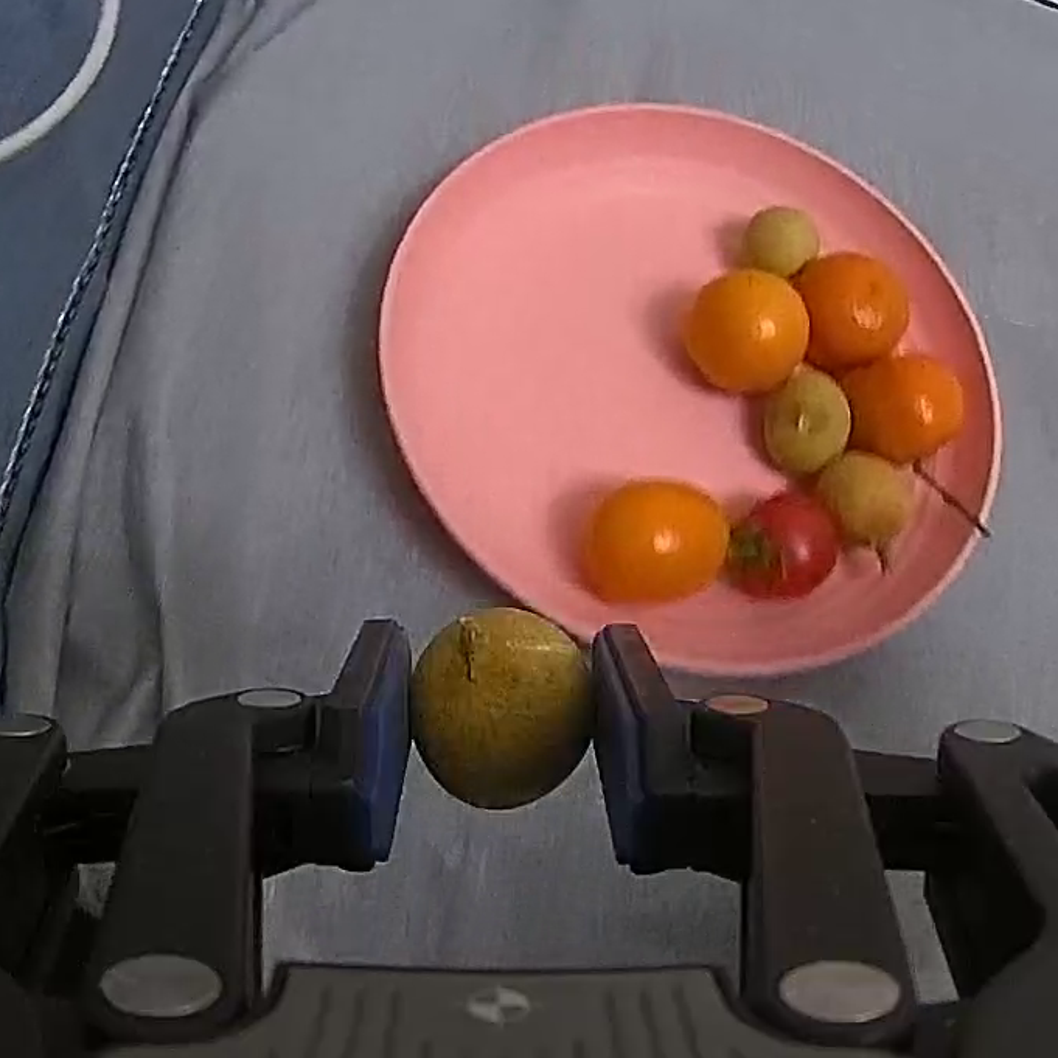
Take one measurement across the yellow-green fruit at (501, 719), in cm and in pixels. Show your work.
Actual size ≈ 2.2 cm
Edges: (501, 609), (501, 808)
Size in the image = 808 - 609 = 199 px
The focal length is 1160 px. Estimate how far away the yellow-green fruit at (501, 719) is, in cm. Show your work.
Distance from the camera = focal length * actual size / size in the image = 1160 * 2.2 / 199 = 12.8 cm
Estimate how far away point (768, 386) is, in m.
0.35
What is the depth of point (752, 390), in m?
0.36
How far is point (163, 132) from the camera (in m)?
0.37
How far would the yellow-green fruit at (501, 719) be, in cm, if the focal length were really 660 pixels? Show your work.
Distance from the camera = focal length * actual size / size in the image = 660 * 2.2 / 199 = 7.3 cm
